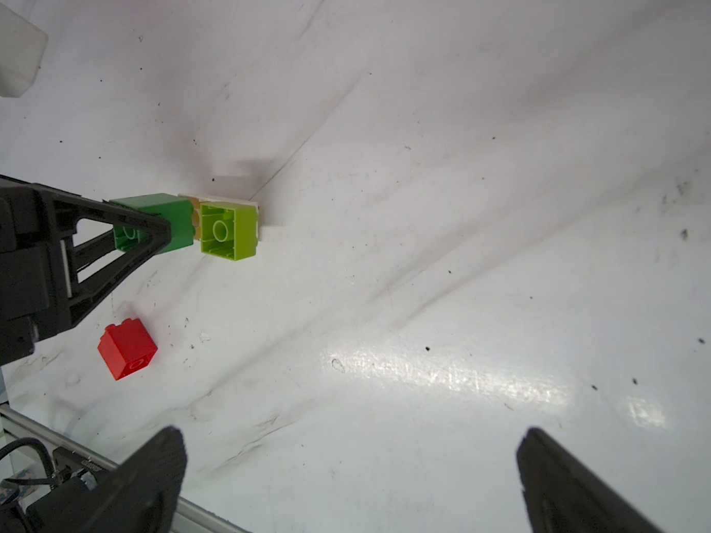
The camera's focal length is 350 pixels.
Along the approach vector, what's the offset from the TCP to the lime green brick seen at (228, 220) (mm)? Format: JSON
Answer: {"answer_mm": 145}
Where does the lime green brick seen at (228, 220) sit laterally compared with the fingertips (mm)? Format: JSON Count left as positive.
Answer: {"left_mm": 80}
